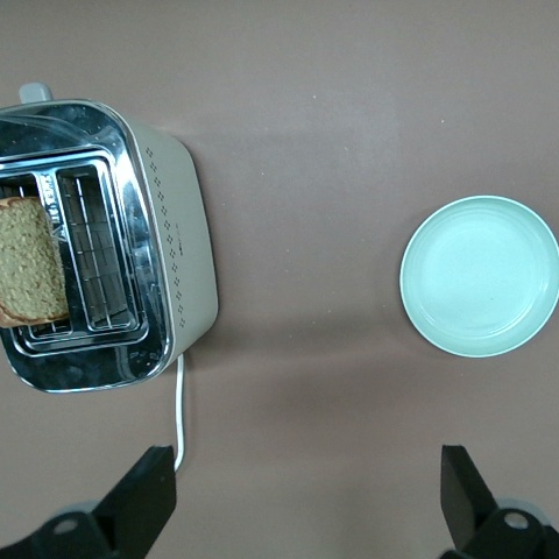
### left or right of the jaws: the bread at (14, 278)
left

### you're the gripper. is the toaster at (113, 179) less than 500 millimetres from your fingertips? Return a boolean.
true

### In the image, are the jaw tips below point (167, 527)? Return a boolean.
false

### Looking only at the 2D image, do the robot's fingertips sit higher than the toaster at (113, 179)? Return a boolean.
false

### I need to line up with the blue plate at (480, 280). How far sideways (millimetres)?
right 188 millimetres

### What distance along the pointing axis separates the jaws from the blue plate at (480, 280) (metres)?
~0.406 metres

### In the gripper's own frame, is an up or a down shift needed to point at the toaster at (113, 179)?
up

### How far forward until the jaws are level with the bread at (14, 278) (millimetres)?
~201 millimetres

